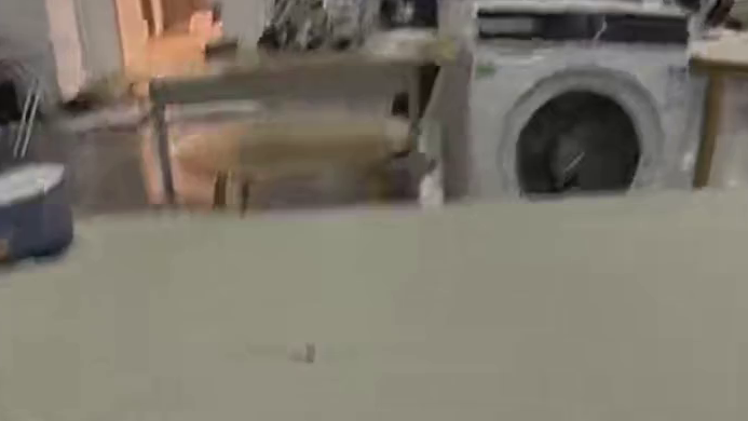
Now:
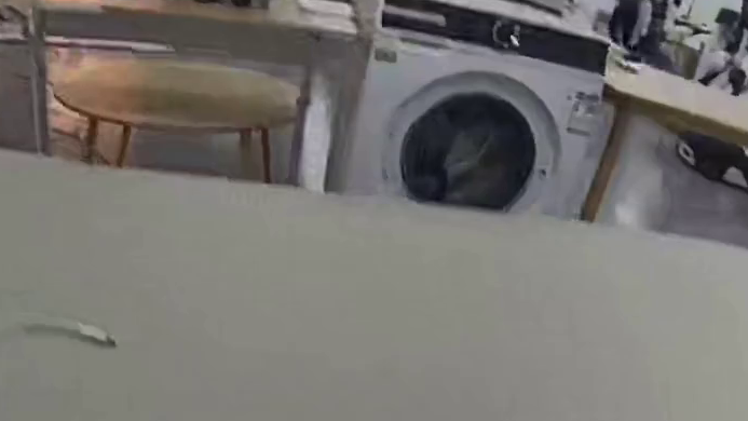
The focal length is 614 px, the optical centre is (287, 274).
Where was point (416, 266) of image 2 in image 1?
[559, 251]
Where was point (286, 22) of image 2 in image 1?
[386, 56]
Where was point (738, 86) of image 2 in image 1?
out of view
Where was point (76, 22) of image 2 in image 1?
[188, 92]
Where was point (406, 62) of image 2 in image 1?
[505, 72]
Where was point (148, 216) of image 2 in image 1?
[310, 247]
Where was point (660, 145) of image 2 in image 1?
out of view
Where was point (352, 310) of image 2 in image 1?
[513, 296]
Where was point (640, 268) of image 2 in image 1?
out of view
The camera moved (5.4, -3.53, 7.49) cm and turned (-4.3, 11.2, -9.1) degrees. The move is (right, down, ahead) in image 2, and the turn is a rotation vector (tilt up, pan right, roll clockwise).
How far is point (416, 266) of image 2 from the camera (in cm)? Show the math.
In image 1: (559, 251)
Lens distortion: too large to triangulate
Depth ≈ 77.3 cm
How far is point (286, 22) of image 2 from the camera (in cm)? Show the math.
In image 1: (386, 56)
Lens distortion: too large to triangulate
Depth ≈ 137.6 cm
